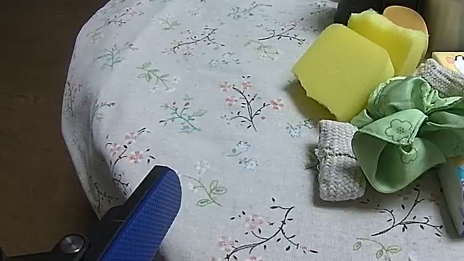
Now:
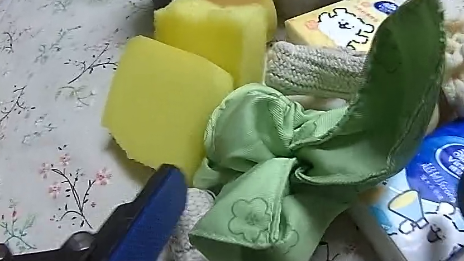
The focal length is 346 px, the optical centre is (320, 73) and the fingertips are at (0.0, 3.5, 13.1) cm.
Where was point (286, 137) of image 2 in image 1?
[426, 104]
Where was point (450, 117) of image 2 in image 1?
out of view
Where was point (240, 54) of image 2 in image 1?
[404, 59]
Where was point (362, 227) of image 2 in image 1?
[445, 186]
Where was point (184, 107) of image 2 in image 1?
[360, 76]
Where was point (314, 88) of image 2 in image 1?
[444, 92]
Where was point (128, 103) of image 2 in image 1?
[319, 62]
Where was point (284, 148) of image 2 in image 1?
[423, 109]
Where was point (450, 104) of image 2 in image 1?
out of view
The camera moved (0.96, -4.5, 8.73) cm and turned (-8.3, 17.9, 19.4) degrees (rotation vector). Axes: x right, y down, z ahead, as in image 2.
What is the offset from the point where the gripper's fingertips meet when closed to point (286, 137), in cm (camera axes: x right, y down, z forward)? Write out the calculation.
Same point in image 1: (426, 104)
Lens distortion: small
Corrected for the turn = (426, 104) rotated by (8.3, -17.9, -19.4) degrees = (312, 36)
Disparity in y = 36 - 137 = -101 px
Pixels from centre = 36 - 73 = -37 px
Depth = (focal length * move down - pixels from centre * move ahead) / disparity = (346 * (-4.5) - (-37) * 8.73) / (-101) = (-1557 - (-323.01)) / (-101) = -1233.99 / (-101) = 12.2 cm
Right of the camera = (x - centre x) * depth / focal length = (286 - 320) * 12.2 / 346 = -1.2 cm
Down from the camera = (y - centre y) * depth / focal length = (137 - 73) * 12.2 / 346 = 2.3 cm
From the fingertips = (right, down, depth) - fingertips = (-1.2, 2.3, 12.2) - (0.0, 3.5, 13.1) = (-1.2, -1.2, -0.9) cm
If I closed now, would that point be between the fingertips? maybe
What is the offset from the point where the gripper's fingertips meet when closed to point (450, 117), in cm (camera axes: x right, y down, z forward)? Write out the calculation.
Same point in image 1: out of view, so can't triangulate
Depth ≈ 16.0 cm
Right of the camera ≈ 6.3 cm
Down from the camera ≈ 2.2 cm
From the fingertips = (right, down, depth) - fingertips = (6.3, 2.2, 16.0) - (0.0, 3.5, 13.1) = (6.3, -1.3, 2.9) cm
If I closed now, would that point be between the fingertips? no
